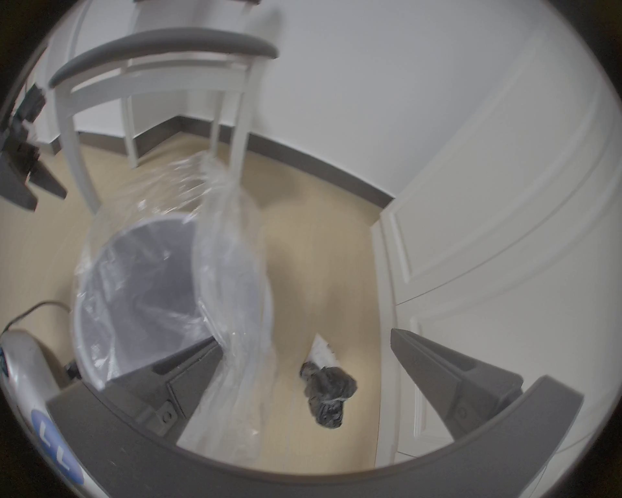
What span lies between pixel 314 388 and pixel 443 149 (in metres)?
0.725

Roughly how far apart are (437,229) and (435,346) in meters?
0.444

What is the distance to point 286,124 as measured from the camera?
0.603 metres

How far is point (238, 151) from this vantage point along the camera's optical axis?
308mm

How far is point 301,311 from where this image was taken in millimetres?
426

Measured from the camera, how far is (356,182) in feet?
2.587

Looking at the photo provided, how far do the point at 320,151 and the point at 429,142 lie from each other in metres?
0.489

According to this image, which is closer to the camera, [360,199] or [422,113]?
[422,113]

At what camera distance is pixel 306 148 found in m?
0.686

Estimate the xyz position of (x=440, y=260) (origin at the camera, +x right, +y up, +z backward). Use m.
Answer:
(0.320, -0.025, -0.352)

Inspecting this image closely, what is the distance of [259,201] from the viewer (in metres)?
0.566

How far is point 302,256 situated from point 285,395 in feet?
1.225

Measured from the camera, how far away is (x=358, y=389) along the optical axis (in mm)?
361

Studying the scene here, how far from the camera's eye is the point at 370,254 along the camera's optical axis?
2.139 feet

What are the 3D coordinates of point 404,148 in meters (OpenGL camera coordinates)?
(0.410, 0.444, -0.612)

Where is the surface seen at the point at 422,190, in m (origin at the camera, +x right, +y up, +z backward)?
(0.366, 0.198, -0.474)

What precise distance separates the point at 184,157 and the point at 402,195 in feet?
2.902

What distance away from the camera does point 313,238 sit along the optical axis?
1.887 ft

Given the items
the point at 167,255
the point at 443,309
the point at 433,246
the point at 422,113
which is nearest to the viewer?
the point at 167,255

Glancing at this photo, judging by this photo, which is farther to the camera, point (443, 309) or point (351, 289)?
point (351, 289)

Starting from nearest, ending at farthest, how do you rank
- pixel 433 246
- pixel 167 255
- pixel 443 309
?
pixel 167 255 < pixel 443 309 < pixel 433 246

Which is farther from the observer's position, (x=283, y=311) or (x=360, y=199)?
(x=360, y=199)

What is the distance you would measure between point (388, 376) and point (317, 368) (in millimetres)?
241
